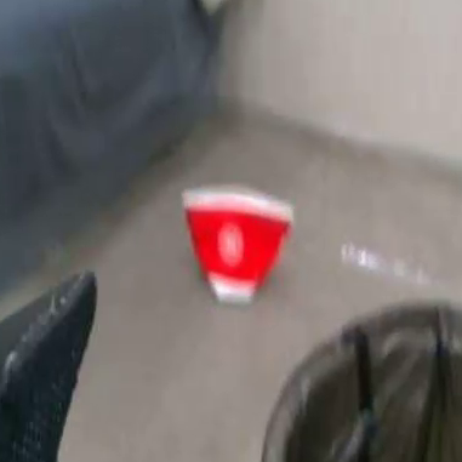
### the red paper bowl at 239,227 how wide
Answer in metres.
0.13 metres

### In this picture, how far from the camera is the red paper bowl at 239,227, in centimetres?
84 centimetres

